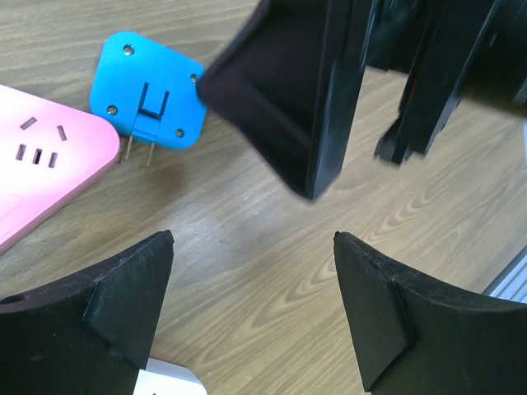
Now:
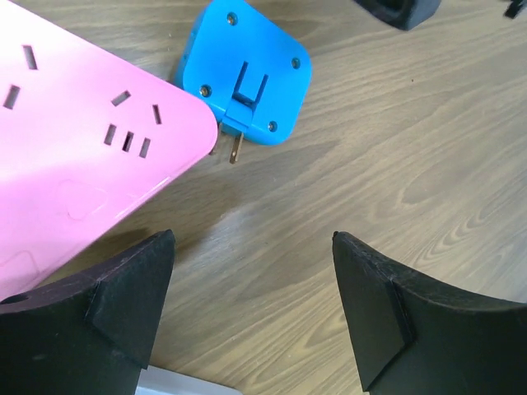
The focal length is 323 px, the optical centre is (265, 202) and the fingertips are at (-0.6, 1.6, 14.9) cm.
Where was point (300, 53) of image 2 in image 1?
[198, 70]
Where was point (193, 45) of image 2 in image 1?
[96, 75]
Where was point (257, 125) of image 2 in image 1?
[165, 133]
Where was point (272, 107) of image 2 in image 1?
[177, 117]
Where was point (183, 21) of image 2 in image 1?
[91, 56]
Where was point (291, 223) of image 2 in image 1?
[220, 215]
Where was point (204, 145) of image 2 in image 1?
[108, 153]
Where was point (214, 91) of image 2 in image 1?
[120, 109]
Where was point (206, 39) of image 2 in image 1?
[107, 69]
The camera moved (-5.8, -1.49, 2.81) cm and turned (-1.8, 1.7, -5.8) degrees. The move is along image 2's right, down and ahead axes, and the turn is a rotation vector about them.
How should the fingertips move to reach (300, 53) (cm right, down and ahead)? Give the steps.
In image 1: (198, 70)
Lens distortion: small
Without the rotation = (198, 70) rotated by (1.8, -1.7, 5.8) degrees = (201, 50)
Disparity in x = 201 − 300 = -99 px
Pixels from centre = 201 − 265 = -64 px
Depth = (focal length × move right − pixels from centre × move ahead) ÷ disparity = (323 × (-5.8) − (-64) × 2.81) ÷ (-99) = (-1873.4 − (-179.84)) ÷ (-99) = -1693.56 ÷ (-99) = 17.1 cm
Right of the camera = (x − centre x) × depth ÷ focal length = (300 − 265) × 17.1 ÷ 323 = 1.9 cm
Down from the camera = (y − centre y) × depth ÷ focal length = (53 − 202) × 17.1 ÷ 323 = -7.9 cm
From the fingertips = (right, down, depth) − fingertips = (1.9, -7.9, 17.1) − (-0.6, 1.6, 14.9) = (2.5, -9.5, 2.2) cm
Would the fingertips close on that exact spot? no
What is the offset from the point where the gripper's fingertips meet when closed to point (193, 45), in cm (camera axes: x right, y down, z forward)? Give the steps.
In image 1: (96, 75)
Lens distortion: small
Without the rotation = (96, 75) rotated by (1.8, -1.7, 5.8) degrees = (96, 44)
Disparity in x = 96 − 193 = -97 px
Pixels from centre = 96 − 265 = -169 px
Depth = (focal length × move right − pixels from centre × move ahead) ÷ disparity = (323 × (-5.8) − (-169) × 2.81) ÷ (-97) = (-1873.4 − (-474.89)) ÷ (-97) = -1398.51 ÷ (-97) = 14.4 cm
Right of the camera = (x − centre x) × depth ÷ focal length = (193 − 265) × 14.4 ÷ 323 = -3.2 cm
Down from the camera = (y − centre y) × depth ÷ focal length = (45 − 202) × 14.4 ÷ 323 = -7.0 cm
From the fingertips = (right, down, depth) − fingertips = (-3.2, -7.0, 14.4) − (-0.6, 1.6, 14.9) = (-2.6, -8.6, -0.5) cm
Would the fingertips close on that exact spot? no
